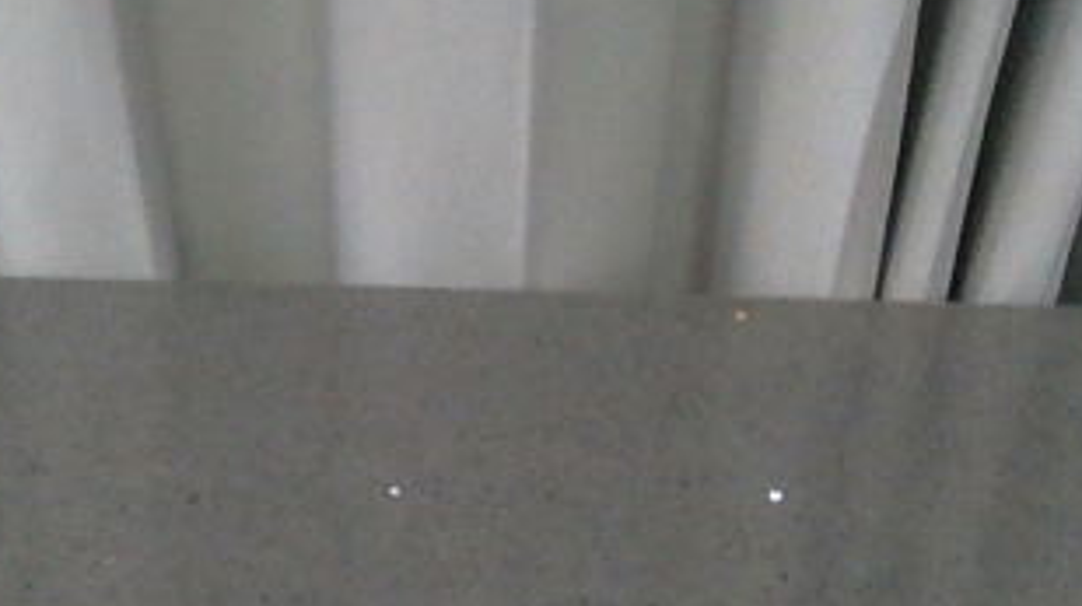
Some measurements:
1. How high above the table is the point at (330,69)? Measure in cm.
Its height is 10.6 cm.
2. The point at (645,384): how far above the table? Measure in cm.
Its height is 0.0 cm.
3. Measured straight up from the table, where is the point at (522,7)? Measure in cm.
It's 14.2 cm up.
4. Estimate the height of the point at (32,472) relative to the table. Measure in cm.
Its height is 0.0 cm.
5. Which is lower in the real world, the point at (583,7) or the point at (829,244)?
It's the point at (829,244).
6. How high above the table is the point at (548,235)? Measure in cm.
It's 3.4 cm up.
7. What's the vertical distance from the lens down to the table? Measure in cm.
The camera is at 30.1 cm.
